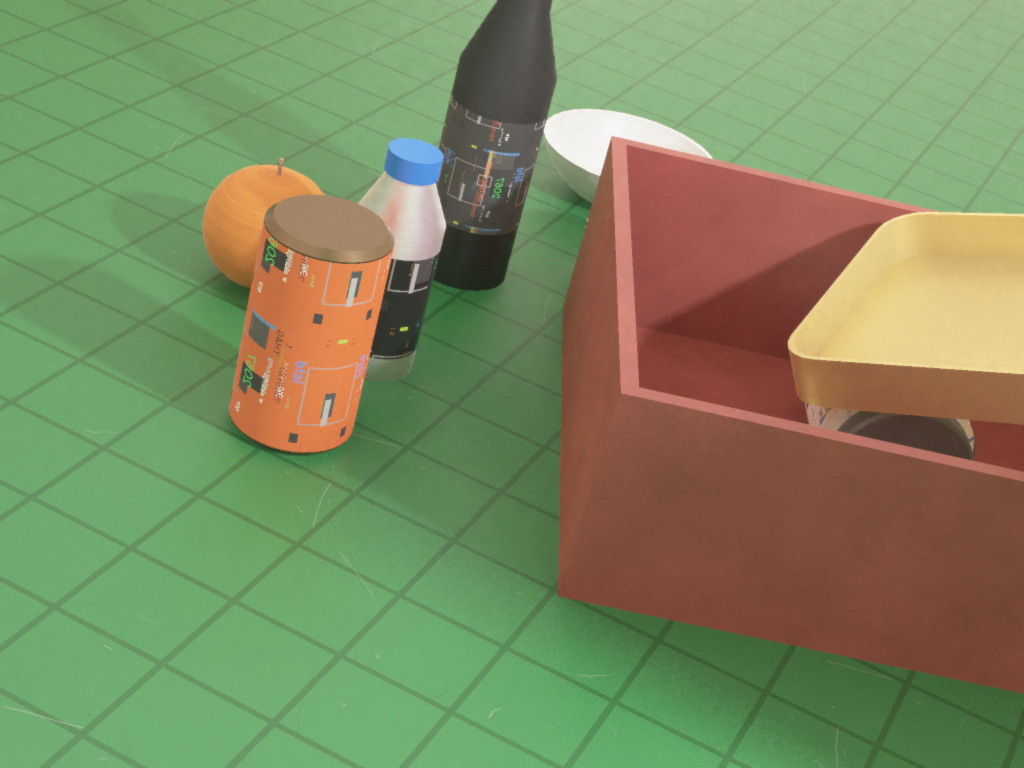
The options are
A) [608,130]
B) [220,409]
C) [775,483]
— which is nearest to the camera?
[775,483]

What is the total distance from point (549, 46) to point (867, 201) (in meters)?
0.212

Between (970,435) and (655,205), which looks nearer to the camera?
(970,435)

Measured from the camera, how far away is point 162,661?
31.74 inches

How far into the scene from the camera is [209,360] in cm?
102.1

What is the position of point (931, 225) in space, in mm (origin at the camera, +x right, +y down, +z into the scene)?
(248, -94, 1097)

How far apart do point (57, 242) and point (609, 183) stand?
326 mm

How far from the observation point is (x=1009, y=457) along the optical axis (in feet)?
3.718

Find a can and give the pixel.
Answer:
[310, 323]

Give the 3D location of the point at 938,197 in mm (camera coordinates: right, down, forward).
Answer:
(339, -148, 1476)

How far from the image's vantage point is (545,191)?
1312 mm

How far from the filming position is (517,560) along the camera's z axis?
3.051 ft

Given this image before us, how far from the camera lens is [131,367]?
0.997 m

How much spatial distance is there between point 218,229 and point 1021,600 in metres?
0.486

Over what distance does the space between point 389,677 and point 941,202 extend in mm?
797

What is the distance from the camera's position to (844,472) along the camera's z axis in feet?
2.855

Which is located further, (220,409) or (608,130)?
(608,130)

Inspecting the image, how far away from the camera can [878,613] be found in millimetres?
912
